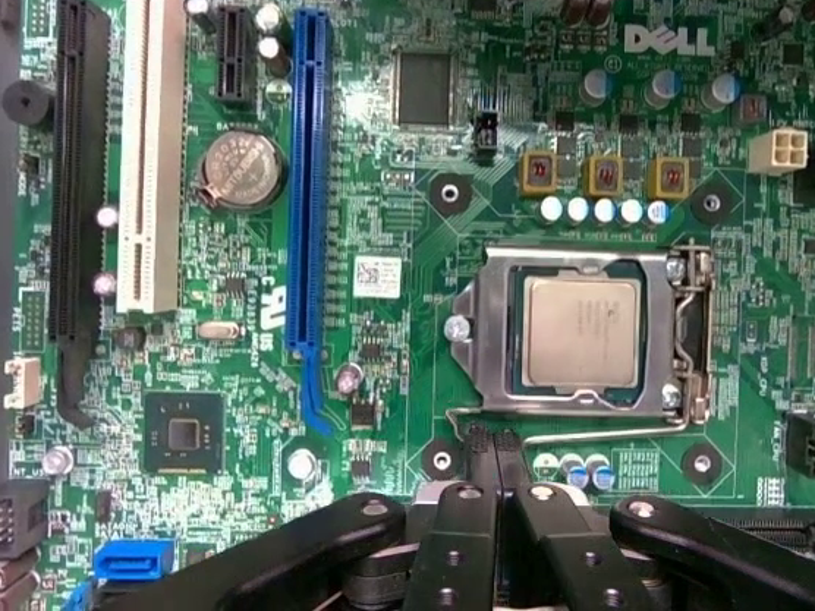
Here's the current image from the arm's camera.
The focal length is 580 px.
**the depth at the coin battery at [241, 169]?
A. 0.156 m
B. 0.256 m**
A. 0.156 m

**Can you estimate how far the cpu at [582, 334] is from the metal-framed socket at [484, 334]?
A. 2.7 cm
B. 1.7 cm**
A. 2.7 cm

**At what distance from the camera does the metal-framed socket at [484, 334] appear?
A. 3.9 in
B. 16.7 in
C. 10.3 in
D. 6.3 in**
D. 6.3 in

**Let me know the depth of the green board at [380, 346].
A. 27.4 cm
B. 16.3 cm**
B. 16.3 cm

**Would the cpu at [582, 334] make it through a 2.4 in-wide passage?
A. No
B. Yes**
B. Yes

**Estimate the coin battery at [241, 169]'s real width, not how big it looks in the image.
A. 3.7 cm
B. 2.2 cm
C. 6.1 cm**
B. 2.2 cm

